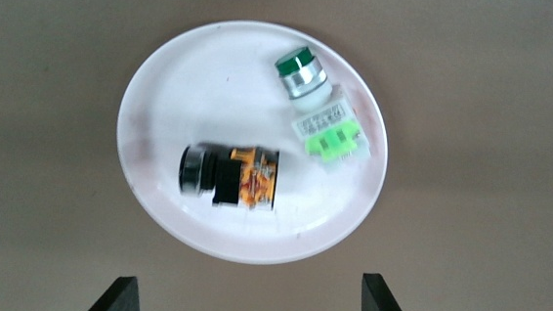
Before I do anything, I need to know how wide the white plate is. 18.4 centimeters.
